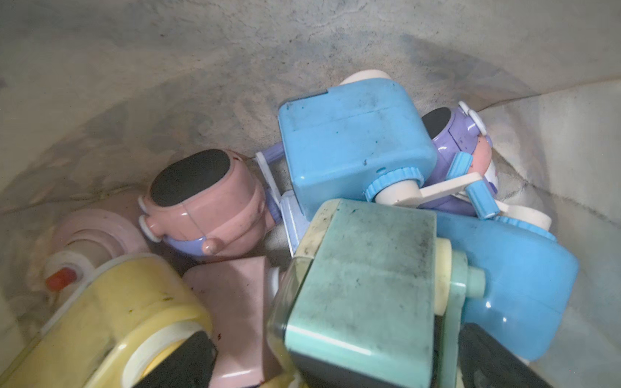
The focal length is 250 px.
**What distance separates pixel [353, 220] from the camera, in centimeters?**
11.8

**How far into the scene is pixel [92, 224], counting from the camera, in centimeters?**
14.9

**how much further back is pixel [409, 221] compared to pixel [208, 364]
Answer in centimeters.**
2.8

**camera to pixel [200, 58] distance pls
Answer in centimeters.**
11.9

